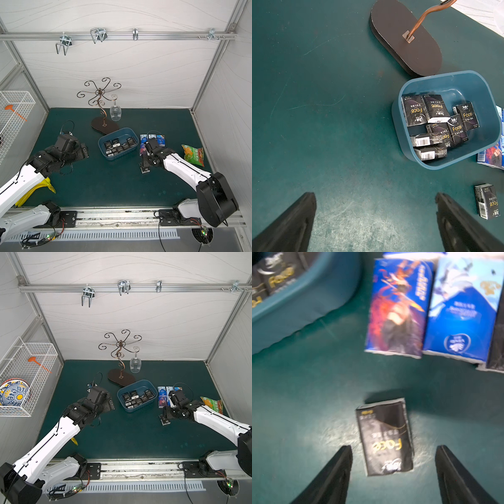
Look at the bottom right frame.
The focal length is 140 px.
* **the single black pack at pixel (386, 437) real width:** 5 centimetres
